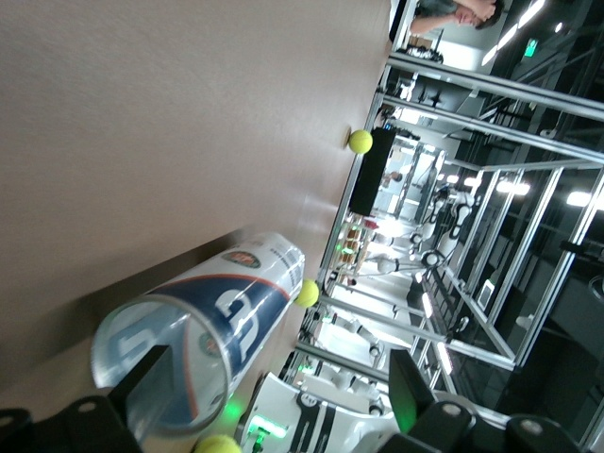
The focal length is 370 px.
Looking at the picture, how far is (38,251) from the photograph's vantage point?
134 millimetres

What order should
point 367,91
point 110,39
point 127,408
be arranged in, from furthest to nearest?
point 367,91, point 110,39, point 127,408

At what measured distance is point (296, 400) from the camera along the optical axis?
81.9 centimetres

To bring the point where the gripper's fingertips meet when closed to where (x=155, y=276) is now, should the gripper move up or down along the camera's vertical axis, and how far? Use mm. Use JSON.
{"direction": "up", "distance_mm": 34}

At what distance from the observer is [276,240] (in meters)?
0.328

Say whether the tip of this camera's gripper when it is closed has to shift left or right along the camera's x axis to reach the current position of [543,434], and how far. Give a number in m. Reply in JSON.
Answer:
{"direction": "right", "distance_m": 0.072}

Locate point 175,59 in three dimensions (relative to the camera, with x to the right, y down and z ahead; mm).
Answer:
(-63, -83, 176)

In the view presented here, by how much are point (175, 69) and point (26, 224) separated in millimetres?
99

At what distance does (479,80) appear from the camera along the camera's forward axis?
1.260 meters

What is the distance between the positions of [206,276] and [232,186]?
0.103 metres

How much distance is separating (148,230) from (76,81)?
9.1 centimetres

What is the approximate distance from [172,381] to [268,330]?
0.326 feet

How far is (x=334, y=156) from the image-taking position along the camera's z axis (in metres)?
0.852

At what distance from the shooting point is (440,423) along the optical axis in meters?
0.101

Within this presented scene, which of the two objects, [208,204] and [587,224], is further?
[587,224]

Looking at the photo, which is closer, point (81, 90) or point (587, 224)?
point (81, 90)

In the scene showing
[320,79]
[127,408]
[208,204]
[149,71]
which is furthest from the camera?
[320,79]

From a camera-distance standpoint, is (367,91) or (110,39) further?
(367,91)

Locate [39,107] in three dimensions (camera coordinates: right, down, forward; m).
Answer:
(-0.086, -0.040, 0.117)

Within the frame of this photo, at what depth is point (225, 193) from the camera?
29.2cm

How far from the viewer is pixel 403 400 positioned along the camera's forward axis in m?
0.127

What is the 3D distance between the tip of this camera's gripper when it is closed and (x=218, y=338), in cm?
4.1

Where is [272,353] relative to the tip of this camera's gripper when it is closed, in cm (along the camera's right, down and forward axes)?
(-7.1, 24.3, 74.3)

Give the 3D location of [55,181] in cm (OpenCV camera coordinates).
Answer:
(-9.1, -1.8, 13.2)

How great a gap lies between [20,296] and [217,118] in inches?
5.98

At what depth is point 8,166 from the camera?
11.3 centimetres

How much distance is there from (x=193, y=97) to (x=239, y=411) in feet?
2.130
